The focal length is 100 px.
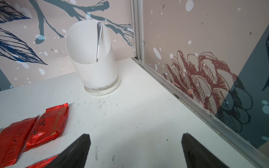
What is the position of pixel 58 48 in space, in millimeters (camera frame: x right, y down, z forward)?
(-334, -145, 427)

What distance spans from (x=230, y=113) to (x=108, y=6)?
564 millimetres

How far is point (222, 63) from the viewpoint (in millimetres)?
218

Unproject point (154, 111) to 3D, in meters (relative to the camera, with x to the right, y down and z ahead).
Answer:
(0.050, 0.064, 0.238)

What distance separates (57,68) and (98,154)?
1.440 feet

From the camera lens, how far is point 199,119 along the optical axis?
0.703 feet

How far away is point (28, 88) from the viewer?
0.360 meters

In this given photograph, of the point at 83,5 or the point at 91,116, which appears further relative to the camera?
the point at 83,5

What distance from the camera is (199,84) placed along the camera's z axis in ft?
0.929

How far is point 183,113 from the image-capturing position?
0.228 meters

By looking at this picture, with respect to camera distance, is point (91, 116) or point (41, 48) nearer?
point (91, 116)

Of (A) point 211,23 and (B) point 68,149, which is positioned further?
(A) point 211,23

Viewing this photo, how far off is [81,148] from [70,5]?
502 millimetres

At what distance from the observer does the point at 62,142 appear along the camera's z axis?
7.68 inches

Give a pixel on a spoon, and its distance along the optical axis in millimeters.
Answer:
(99,28), 279 millimeters

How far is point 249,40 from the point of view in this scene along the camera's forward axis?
170mm

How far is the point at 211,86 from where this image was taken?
255 millimetres

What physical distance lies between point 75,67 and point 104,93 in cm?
9.9
